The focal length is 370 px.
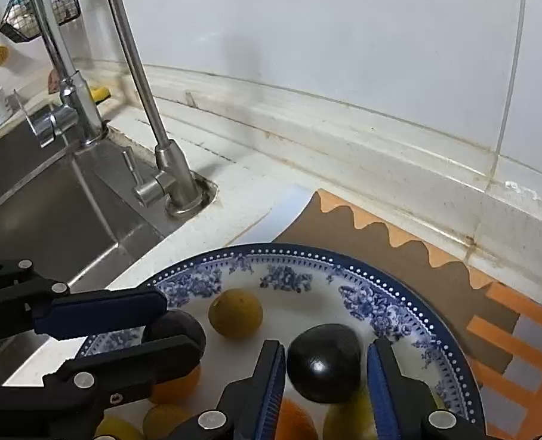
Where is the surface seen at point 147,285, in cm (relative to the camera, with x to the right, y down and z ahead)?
(-7.8, 3.9, 21.8)

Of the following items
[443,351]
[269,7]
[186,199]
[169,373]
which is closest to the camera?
[169,373]

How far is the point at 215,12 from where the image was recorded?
287 millimetres

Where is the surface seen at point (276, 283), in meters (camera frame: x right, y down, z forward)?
(0.003, 0.036, 0.207)

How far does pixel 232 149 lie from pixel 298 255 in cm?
16.7

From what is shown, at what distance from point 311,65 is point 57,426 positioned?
10.03 inches

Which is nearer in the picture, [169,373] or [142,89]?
[169,373]

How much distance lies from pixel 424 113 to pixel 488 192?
6.2 centimetres

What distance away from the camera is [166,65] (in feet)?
1.342

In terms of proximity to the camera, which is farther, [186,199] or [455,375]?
[186,199]

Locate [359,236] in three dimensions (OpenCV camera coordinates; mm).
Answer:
(55, 10, 225)

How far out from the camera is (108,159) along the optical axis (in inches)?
16.92

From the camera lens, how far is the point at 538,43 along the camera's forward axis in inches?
4.92

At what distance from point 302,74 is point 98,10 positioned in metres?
0.422

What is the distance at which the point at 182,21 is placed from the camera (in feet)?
1.083

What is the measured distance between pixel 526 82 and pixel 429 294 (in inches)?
4.99

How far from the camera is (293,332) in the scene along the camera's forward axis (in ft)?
0.609

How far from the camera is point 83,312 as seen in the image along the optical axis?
0.133 m

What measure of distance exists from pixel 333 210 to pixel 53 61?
16.87 inches

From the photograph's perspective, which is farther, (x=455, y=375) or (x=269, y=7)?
(x=269, y=7)

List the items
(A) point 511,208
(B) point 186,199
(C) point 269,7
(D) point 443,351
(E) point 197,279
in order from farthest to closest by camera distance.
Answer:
1. (B) point 186,199
2. (C) point 269,7
3. (E) point 197,279
4. (A) point 511,208
5. (D) point 443,351

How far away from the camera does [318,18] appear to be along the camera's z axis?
8.57 inches

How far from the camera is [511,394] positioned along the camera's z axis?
13.6 centimetres
